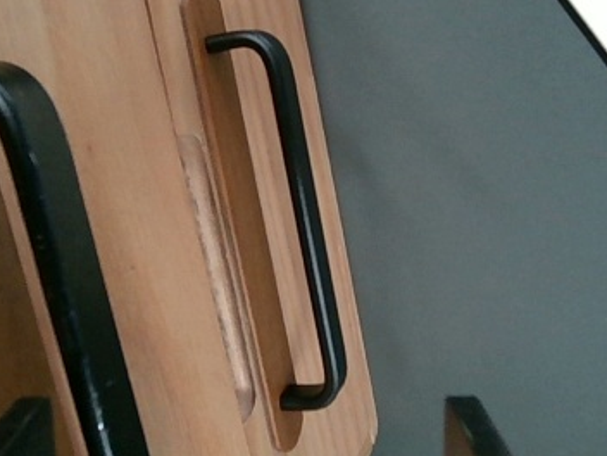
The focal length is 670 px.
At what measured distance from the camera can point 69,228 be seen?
0.452 ft

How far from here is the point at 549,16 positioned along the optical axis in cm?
33.6

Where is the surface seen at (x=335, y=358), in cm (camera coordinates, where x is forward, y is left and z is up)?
(29.2, -1.3, -5.6)

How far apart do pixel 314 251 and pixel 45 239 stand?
15.7 centimetres

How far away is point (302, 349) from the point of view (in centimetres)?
33.2

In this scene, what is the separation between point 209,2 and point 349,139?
0.466 ft

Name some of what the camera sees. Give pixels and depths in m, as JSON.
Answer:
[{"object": "dark bar handle", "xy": [54, 284], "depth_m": 0.136}]

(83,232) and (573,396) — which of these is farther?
(573,396)

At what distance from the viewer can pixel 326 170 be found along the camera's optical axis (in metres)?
0.40

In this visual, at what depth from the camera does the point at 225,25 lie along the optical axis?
0.29 meters

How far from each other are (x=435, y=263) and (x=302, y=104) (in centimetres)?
12.2

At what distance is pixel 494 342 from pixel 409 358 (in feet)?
0.17

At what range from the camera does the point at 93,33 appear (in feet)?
0.67

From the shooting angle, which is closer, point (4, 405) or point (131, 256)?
point (4, 405)

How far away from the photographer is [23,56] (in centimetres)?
17.6

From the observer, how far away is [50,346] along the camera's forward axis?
0.569 ft

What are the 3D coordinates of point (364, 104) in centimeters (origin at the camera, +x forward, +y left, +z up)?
(38.5, -3.5, 7.2)
